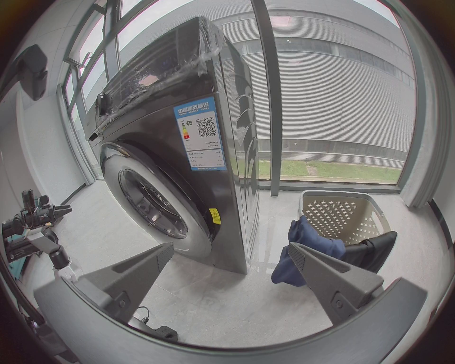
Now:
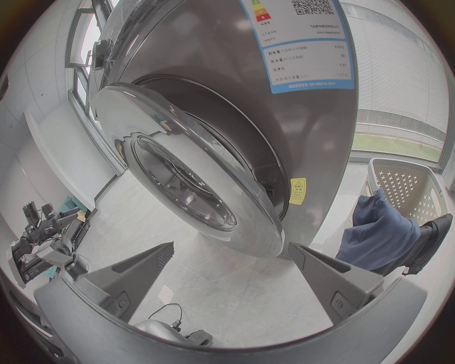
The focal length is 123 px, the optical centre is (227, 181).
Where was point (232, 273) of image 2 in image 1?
[190, 284]
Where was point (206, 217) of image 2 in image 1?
[168, 230]
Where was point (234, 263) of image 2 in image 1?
[192, 276]
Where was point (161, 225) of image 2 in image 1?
[128, 240]
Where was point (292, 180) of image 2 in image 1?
[210, 209]
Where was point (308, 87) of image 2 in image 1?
[206, 169]
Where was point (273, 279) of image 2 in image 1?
[225, 290]
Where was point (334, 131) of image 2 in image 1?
[222, 187]
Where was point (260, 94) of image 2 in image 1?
[187, 169]
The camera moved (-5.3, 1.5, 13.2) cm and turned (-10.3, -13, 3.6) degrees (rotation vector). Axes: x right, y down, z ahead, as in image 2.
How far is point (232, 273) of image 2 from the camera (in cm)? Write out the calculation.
Same point in image 1: (190, 284)
Lens distortion: too large to triangulate
Depth ~ 49.6 cm
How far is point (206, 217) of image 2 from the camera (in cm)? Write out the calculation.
Same point in image 1: (168, 230)
Lens distortion: too large to triangulate
Depth ~ 38.9 cm
